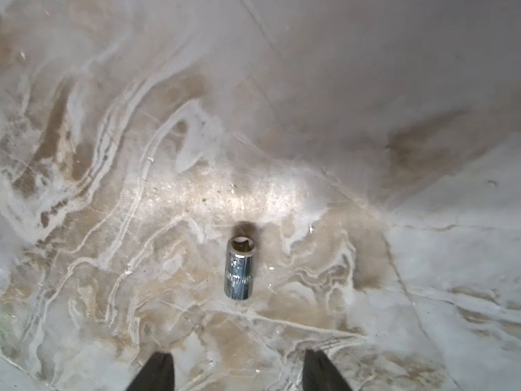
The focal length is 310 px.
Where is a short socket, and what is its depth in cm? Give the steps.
Position in the image: (241, 245)
Opposite edges: (236, 300), (242, 235)
Apparent size = √((242 − 236)² + (300 − 235)²) = 65 px
True size ≈ 2.8 cm
Distance from the camera = focal length × true size ÷ apparent size = 310 × 2.8 ÷ 65 = 13.4 cm
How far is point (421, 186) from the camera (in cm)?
11.6
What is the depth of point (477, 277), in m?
0.128
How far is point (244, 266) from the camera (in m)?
0.131
